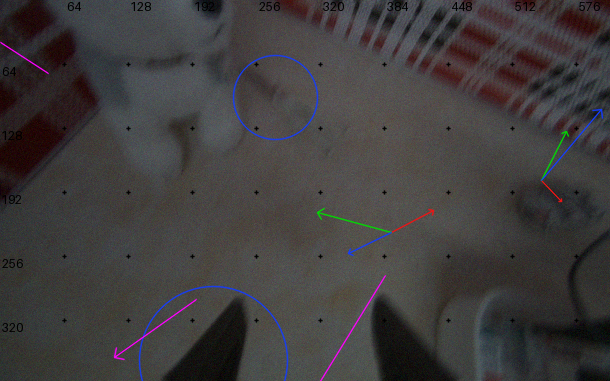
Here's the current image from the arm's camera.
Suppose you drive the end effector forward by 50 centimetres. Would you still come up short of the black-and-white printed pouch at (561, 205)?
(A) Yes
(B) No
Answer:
B
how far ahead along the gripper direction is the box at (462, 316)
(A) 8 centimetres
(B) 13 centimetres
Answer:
A
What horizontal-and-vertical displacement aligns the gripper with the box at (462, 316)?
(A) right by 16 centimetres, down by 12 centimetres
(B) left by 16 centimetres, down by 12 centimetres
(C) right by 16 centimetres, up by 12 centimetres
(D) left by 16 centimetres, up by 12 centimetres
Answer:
A
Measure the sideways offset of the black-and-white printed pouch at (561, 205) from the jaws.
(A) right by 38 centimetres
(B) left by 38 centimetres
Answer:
A
